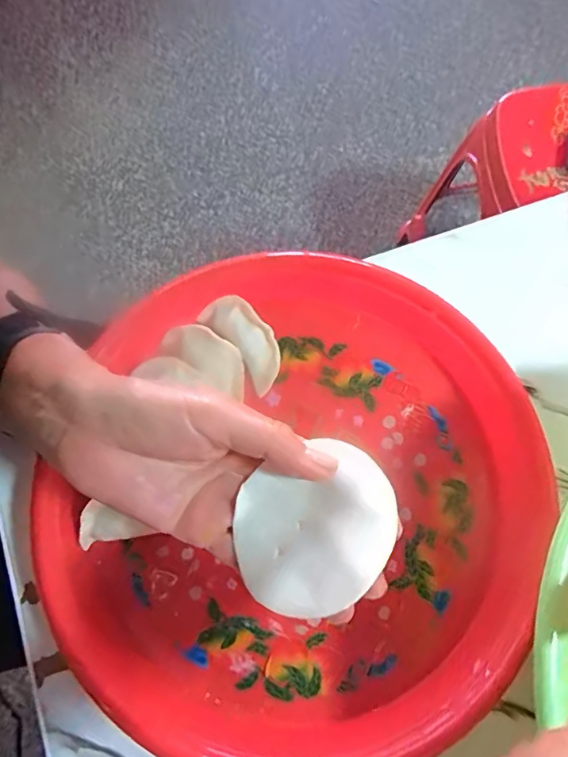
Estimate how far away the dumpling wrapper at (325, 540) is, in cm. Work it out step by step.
Opposite edges: (315, 438), (316, 620)
Real size ≈ 8.2 cm
Apparent size = √((316 - 315)² + (620 - 438)²) = 182 px
Focal length ≈ 500 px
Distance from the camera = focal length × real size / apparent size = 500 × 8.2 / 182 = 22.5 cm
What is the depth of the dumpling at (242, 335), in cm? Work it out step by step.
Opposite edges: (211, 302), (275, 379)
Real size ≈ 7.1 cm
Apparent size = √((275 - 211)² + (379 - 302)²) = 100 px
Distance from the camera = focal length × real size / apparent size = 500 × 7.1 / 100 = 35.5 cm
